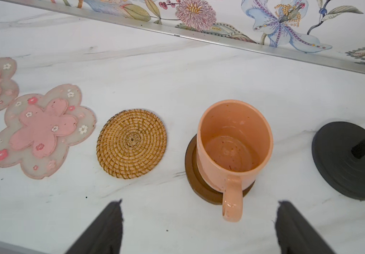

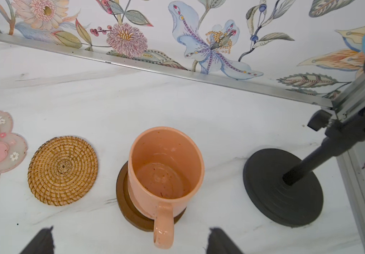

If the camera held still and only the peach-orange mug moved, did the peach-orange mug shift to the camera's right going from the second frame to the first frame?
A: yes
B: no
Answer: A
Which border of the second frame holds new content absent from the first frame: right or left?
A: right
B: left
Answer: A
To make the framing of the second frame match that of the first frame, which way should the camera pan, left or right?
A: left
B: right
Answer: A
